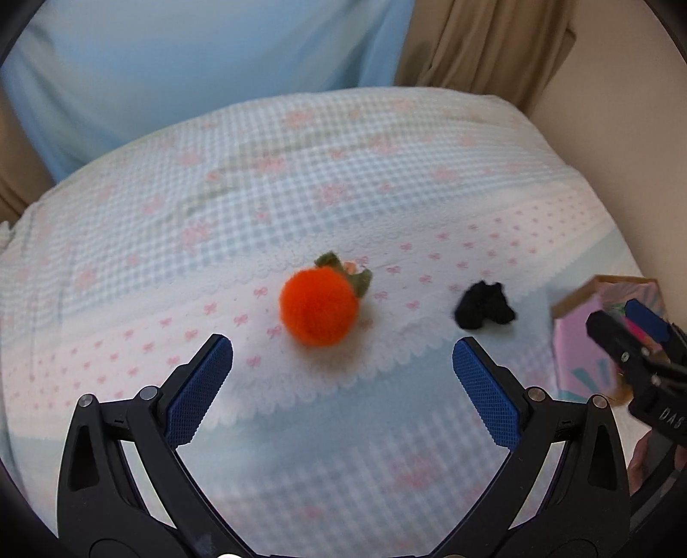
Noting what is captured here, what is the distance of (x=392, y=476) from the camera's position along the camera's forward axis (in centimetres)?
18.6

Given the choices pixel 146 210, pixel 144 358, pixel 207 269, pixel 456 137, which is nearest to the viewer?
pixel 144 358

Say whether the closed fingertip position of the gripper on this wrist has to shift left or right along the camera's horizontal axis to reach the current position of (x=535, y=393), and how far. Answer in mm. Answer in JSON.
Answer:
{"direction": "right", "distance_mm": 67}

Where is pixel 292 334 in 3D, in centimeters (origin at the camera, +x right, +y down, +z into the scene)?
(-4.4, 6.0, 22.8)

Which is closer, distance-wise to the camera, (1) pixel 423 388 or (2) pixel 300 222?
(1) pixel 423 388

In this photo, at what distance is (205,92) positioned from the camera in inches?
19.30

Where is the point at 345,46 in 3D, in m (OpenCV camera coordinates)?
(0.011, -0.610, 0.542)

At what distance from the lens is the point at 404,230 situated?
0.334 m

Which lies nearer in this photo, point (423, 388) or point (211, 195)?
point (423, 388)

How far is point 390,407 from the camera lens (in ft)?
0.731

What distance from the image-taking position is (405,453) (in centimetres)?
19.9

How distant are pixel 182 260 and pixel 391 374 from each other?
0.272m

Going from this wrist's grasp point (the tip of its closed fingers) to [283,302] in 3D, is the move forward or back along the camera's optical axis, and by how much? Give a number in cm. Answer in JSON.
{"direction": "forward", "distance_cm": 9.9}

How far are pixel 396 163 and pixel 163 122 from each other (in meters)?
0.595

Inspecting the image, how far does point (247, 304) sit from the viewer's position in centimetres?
26.4

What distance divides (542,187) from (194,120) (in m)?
0.756

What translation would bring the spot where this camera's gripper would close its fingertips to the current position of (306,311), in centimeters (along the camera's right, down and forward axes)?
(-2.9, 0.3, 9.0)

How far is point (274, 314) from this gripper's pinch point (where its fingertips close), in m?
0.149

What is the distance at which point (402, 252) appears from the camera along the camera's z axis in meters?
0.317

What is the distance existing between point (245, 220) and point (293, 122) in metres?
0.211

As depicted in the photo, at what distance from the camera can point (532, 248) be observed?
0.347m

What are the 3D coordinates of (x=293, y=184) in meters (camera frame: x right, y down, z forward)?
(-0.067, -0.117, 0.358)

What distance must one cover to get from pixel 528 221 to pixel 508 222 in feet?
0.190

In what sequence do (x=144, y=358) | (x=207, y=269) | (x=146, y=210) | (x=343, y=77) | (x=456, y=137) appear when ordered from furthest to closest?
(x=343, y=77) → (x=456, y=137) → (x=146, y=210) → (x=207, y=269) → (x=144, y=358)

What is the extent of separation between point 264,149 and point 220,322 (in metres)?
0.278

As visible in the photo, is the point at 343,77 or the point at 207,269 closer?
the point at 207,269

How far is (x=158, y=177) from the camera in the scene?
35.5 cm
